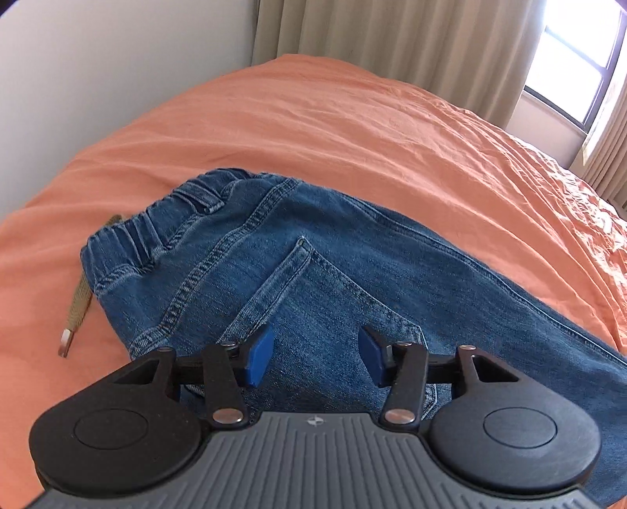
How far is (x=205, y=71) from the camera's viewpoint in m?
1.05

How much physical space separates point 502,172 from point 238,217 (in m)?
0.53

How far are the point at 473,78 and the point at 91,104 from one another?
1564 millimetres

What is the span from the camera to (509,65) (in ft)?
3.04

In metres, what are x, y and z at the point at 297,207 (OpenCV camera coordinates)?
(-0.014, -0.045, 0.252)

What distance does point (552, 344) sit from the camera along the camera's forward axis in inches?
9.72

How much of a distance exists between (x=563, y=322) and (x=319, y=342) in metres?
0.32

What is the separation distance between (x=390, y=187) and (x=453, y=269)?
127mm

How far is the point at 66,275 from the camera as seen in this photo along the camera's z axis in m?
0.19

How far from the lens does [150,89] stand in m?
0.81

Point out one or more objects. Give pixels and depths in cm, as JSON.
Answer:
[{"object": "back pocket", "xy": [325, 313], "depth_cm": 21.3}, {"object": "tan drawstring", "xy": [78, 309], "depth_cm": 17.2}, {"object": "orange bed", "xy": [352, 129], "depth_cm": 43.2}, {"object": "jeans", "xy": [352, 282], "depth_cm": 23.3}, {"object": "waistband", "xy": [156, 231], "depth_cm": 21.2}]

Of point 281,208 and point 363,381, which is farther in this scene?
point 281,208

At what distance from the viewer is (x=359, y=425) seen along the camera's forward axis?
58 millimetres

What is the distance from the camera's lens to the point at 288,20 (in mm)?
1138

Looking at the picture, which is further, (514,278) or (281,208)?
(514,278)

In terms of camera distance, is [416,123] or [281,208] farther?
[416,123]

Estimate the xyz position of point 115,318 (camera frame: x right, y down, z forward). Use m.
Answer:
(-0.132, 0.039, 0.161)

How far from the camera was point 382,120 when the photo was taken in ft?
1.63
